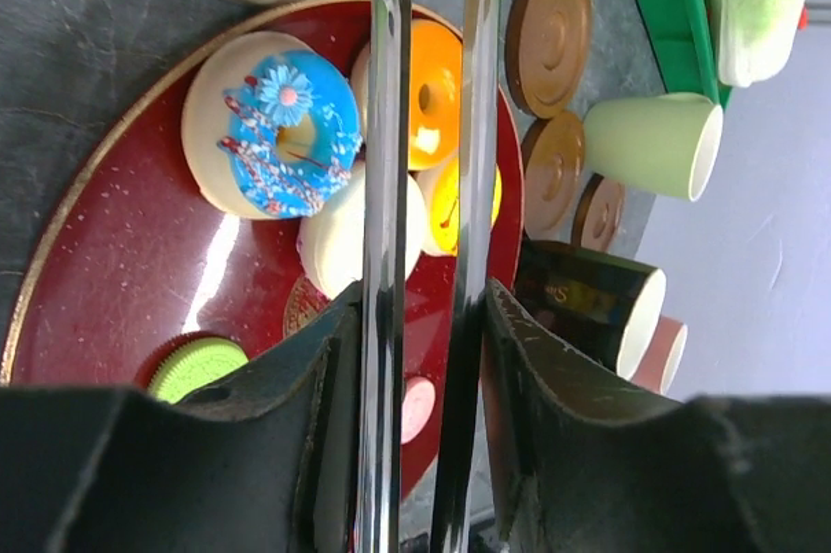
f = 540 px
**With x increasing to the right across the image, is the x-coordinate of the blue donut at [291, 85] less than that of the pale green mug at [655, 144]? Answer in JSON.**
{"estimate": "yes"}

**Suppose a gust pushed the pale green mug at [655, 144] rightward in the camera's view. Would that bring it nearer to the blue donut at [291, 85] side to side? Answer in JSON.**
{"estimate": "no"}

